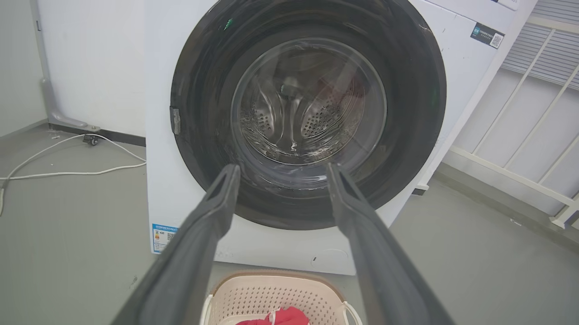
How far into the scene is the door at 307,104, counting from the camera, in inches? Around 18.9 in.
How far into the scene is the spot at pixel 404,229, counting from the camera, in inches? Around 39.8 in.
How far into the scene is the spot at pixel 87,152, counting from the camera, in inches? Around 36.7 in.
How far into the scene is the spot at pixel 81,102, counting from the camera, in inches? Around 37.1 in.
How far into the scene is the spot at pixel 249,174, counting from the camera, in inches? Around 19.2 in.
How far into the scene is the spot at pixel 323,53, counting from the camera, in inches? Around 15.8 in.
